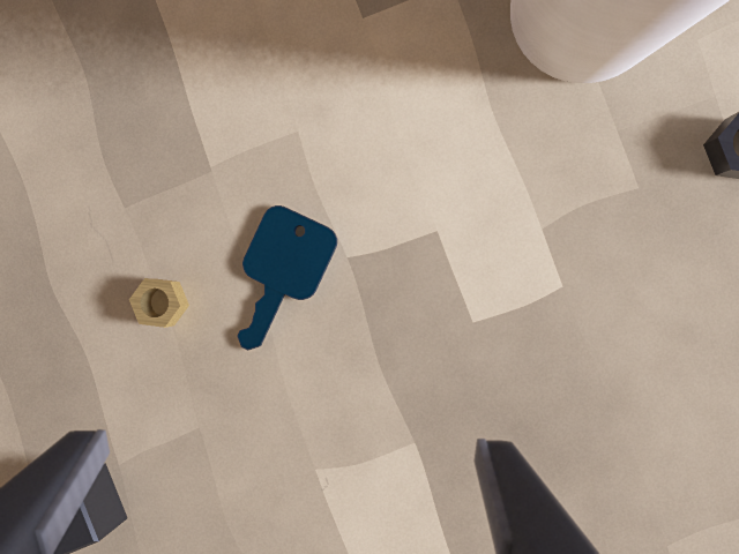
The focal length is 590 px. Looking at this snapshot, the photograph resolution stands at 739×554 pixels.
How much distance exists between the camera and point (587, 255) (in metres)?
0.202

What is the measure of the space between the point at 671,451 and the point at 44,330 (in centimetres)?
22.4

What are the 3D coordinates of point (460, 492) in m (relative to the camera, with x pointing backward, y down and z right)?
(-0.204, 0.074, 0.031)

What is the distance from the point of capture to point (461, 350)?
0.205m

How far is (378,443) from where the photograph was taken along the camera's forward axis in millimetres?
207

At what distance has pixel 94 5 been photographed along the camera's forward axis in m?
0.217

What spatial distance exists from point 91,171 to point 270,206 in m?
0.068

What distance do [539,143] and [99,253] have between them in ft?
0.530

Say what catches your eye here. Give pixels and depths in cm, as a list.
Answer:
- block (94, 515): 19.6 cm
- key (284, 266): 20.7 cm
- nut (146, 307): 20.9 cm

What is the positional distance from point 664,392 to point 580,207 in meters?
0.069

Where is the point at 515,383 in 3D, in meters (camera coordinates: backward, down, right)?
(-0.203, 0.037, 0.050)

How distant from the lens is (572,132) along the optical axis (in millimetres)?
203

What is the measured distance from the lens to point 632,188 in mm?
201

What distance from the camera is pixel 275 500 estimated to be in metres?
0.209

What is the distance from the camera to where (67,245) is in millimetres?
217
